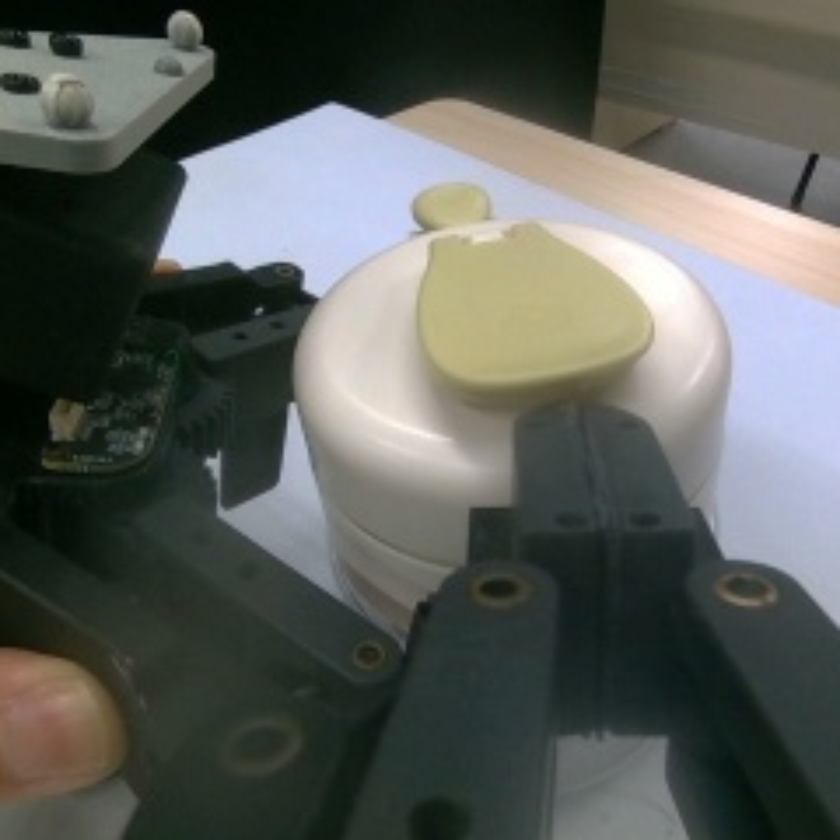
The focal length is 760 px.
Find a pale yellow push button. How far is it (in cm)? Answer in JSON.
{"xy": [537, 323], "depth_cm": 10.4}
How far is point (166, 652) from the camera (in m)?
0.095
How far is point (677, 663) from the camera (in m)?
0.076
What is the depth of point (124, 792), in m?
0.189
